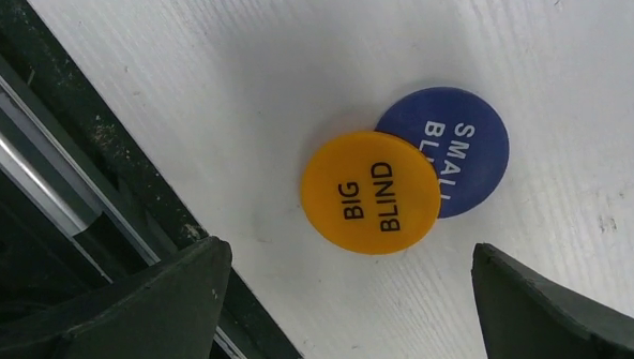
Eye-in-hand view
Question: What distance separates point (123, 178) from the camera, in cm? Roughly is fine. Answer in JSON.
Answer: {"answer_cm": 19}

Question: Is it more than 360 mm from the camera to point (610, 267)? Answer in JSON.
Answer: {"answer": false}

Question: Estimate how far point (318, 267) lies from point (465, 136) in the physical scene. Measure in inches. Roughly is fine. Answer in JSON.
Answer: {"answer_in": 3}

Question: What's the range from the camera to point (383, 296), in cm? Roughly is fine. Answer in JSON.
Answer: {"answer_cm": 19}

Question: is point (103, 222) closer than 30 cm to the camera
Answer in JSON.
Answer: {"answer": true}

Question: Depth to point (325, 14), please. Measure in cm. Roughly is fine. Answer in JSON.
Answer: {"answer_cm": 14}

